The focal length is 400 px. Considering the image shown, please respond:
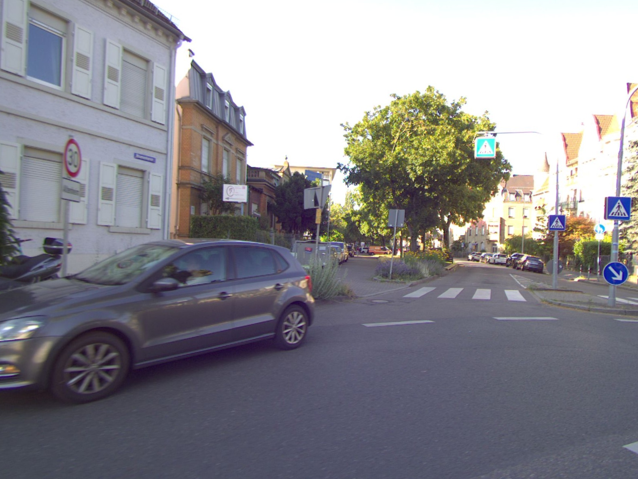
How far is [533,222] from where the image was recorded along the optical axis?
63.5m

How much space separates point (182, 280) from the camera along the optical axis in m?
4.42

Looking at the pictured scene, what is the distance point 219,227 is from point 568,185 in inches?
2032

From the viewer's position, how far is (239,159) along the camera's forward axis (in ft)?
90.6

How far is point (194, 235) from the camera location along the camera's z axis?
19.5 m

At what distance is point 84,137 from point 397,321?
1047 cm

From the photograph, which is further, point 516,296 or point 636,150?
point 636,150

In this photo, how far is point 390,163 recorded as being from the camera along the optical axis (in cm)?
2415

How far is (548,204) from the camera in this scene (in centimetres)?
5804

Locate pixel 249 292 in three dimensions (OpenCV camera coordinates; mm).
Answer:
(-829, 618, 4859)

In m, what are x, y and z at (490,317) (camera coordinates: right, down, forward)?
(3.77, 1.64, 8.52)

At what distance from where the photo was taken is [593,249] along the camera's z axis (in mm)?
31768

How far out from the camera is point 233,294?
188 inches

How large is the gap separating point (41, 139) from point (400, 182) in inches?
737

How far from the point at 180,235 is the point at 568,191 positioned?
175ft

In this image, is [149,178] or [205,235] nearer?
[149,178]

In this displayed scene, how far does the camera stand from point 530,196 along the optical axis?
64.8m

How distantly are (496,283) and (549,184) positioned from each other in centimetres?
4836

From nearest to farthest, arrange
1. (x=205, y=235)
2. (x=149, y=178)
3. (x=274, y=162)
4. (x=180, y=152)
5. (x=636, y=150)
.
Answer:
(x=149, y=178) < (x=205, y=235) < (x=180, y=152) < (x=636, y=150) < (x=274, y=162)

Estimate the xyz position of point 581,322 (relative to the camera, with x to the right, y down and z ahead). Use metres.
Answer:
(5.63, 1.70, 8.20)

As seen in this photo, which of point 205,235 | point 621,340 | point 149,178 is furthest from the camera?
point 205,235

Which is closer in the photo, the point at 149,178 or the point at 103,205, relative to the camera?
the point at 103,205

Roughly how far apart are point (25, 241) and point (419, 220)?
20.5 metres
